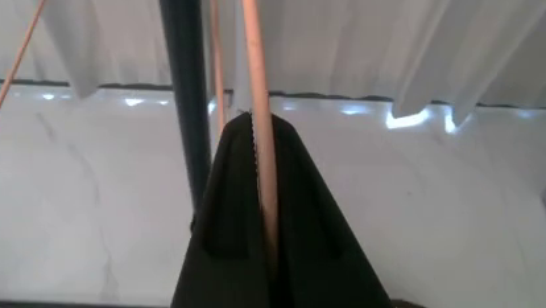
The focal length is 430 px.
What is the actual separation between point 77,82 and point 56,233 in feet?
1.571

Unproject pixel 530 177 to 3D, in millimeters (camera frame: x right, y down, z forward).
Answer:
(747, 68, 1343)

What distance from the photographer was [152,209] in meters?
1.183

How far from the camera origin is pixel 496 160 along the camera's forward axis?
4.472 feet

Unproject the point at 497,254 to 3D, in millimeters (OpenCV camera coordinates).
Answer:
(589, 264, 1213)

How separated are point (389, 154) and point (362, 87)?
0.222m

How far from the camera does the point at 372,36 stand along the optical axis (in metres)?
1.211

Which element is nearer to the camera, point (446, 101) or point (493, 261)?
point (493, 261)

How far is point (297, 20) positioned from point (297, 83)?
0.254m

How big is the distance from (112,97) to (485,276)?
1.204m

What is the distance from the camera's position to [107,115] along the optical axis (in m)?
1.327

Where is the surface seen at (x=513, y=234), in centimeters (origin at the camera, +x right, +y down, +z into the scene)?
(64.7, 21.7, 124.6)

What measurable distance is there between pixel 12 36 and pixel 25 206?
1.758ft

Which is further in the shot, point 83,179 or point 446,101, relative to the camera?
point 446,101

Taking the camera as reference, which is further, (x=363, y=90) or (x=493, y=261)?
(x=363, y=90)

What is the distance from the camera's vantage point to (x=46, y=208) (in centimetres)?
115.3

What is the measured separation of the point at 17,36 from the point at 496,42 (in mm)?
1366

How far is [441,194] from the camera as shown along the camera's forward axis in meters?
1.288

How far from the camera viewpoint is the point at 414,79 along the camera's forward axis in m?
1.285

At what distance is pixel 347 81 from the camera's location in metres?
1.356

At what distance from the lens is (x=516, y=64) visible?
50.46 inches
